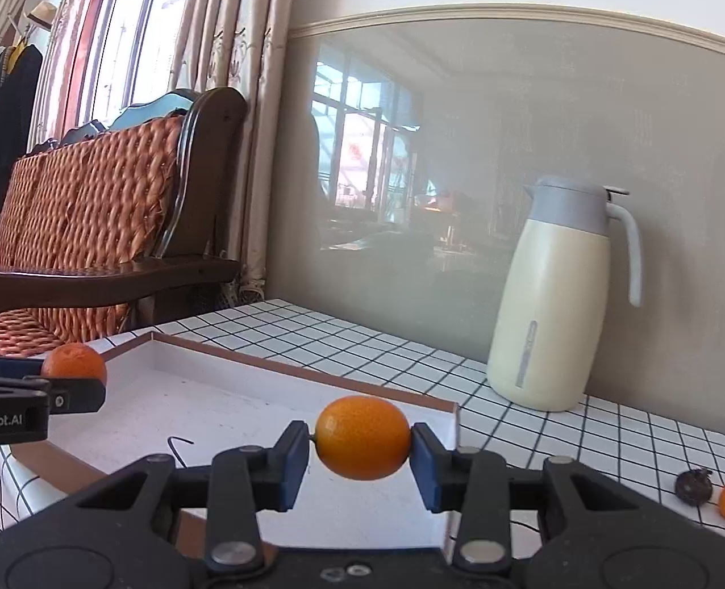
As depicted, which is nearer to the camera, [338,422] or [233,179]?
[338,422]

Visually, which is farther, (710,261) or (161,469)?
(710,261)

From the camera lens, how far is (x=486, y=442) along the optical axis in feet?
1.282

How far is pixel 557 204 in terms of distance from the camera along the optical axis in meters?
0.441

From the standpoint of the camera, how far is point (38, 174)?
1246mm

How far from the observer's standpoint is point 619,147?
49.6 cm

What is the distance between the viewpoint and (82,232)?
0.865m

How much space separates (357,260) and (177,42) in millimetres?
714

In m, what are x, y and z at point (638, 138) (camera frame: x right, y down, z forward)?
(0.387, -0.230, 0.478)

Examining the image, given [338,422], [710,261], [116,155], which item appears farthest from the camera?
[116,155]

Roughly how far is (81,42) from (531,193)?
2.224 meters

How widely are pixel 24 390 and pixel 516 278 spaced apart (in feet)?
1.576

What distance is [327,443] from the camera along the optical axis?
0.426ft

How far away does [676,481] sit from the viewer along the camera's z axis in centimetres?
29.7

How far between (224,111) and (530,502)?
82.2cm

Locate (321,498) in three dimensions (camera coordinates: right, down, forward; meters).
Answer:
(-0.030, 0.147, 0.282)

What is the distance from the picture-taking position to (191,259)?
0.724 meters

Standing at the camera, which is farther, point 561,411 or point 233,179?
point 233,179

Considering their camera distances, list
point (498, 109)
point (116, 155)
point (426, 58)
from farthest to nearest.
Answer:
point (116, 155), point (426, 58), point (498, 109)

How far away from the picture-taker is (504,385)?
48.3cm

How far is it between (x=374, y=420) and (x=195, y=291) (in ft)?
2.272

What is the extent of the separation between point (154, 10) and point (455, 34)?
1.380 metres

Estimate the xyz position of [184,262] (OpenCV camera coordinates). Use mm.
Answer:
(-311, -61, 700)
